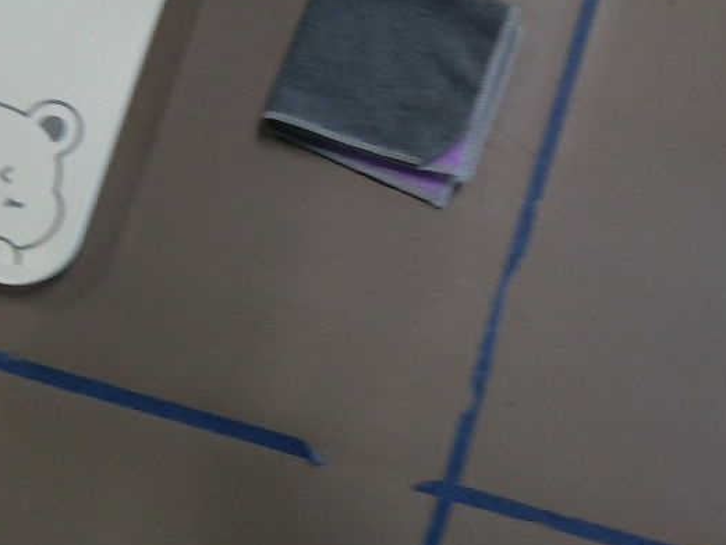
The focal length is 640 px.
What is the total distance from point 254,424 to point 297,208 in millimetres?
130

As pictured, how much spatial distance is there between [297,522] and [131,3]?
325mm

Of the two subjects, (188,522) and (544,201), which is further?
(544,201)

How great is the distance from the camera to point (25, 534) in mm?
356

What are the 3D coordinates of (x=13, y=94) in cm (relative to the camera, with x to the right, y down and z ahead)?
(-20.8, -10.6, 37.8)

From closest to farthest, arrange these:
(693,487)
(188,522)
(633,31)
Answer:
(188,522)
(693,487)
(633,31)

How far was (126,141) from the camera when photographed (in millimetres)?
382

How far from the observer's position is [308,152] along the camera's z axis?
1.281 ft

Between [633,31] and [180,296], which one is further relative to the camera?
[633,31]

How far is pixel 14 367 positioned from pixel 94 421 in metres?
0.06

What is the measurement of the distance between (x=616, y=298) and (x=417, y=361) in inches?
5.05

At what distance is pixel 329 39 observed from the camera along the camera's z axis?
0.39 metres

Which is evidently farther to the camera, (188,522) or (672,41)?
(672,41)

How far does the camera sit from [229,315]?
1.237 feet

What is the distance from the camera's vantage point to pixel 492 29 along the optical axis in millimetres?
395

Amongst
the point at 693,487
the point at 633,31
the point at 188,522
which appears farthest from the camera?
the point at 633,31

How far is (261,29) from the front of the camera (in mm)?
396

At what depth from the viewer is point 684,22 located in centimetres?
42.0

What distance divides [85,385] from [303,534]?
0.15 metres

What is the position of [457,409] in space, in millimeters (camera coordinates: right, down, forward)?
(56, 81, 383)

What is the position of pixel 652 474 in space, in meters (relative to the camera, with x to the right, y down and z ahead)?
(0.173, 0.120, 0.388)

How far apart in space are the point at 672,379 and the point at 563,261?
0.10 m

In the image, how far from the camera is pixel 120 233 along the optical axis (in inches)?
14.82
